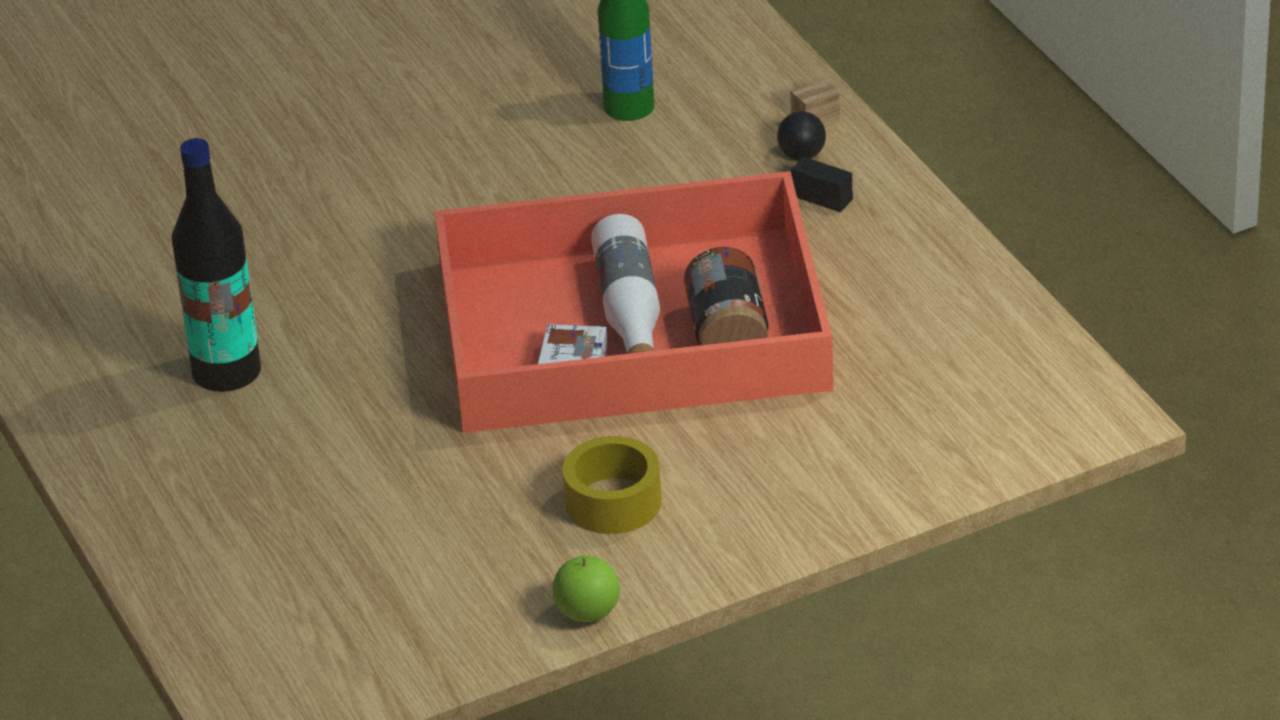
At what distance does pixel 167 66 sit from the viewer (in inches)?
192.61

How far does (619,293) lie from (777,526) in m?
0.367

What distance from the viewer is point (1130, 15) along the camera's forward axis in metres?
6.025

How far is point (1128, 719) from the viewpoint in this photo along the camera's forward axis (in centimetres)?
517.5

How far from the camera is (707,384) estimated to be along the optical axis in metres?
4.326

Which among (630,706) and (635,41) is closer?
(635,41)

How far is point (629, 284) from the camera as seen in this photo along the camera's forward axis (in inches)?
173.69

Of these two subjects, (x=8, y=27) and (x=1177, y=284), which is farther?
(x=1177, y=284)

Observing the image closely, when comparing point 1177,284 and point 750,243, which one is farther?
point 1177,284

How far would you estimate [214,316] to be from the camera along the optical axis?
4.336 meters

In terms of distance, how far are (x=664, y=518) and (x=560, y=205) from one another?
18.67 inches

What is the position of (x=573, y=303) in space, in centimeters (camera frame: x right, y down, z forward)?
(-7.4, -6.3, 448.8)

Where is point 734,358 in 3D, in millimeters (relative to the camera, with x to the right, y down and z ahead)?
(100, -2, 4309)

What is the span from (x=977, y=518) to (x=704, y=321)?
1.250 ft

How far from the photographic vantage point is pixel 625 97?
186.49 inches

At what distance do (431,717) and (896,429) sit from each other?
2.068ft

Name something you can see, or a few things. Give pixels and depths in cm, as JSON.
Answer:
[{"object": "jar", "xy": [725, 297], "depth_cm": 435.4}, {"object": "bottle", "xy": [626, 280], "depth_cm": 441.8}]

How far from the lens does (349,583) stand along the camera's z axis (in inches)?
163.34
